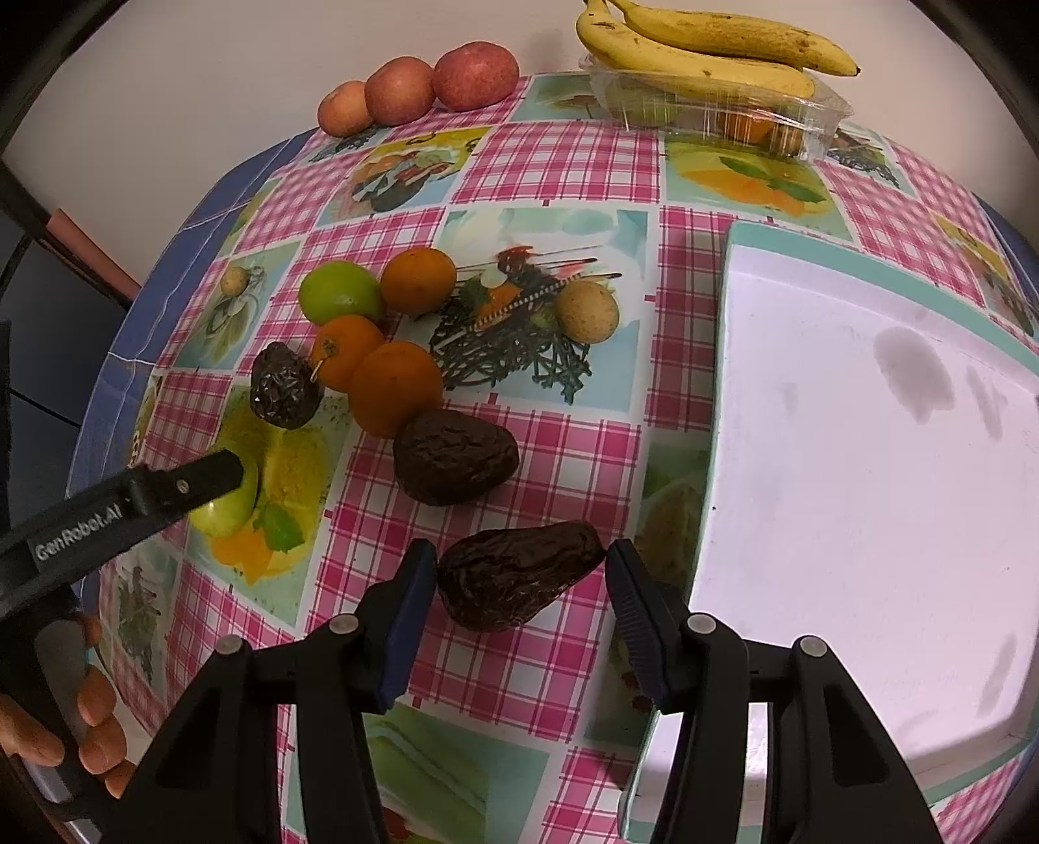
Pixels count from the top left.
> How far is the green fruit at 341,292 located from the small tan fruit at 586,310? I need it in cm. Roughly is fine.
12
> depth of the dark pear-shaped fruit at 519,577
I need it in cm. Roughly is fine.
11
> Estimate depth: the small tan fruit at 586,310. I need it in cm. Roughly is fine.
14
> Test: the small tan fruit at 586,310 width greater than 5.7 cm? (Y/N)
N.
